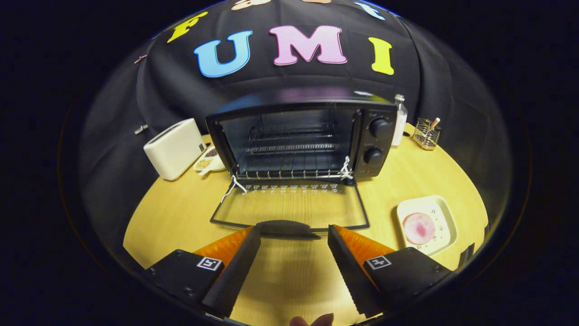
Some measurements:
Q: Nearer to camera: point (246, 165), or point (360, 170)?
A: point (360, 170)
Q: Nearer to camera: the door handle @ (288, 228), or point (192, 92)?
A: door handle @ (288, 228)
Q: Nearer to camera: point (347, 199), or point (286, 101)?
A: point (286, 101)
Q: Nearer to camera: point (168, 152), or point (279, 262)?
A: point (279, 262)
Q: Measure point (246, 165) to the door handle @ (288, 228), straight line. In centimetres, please.
A: 18.5
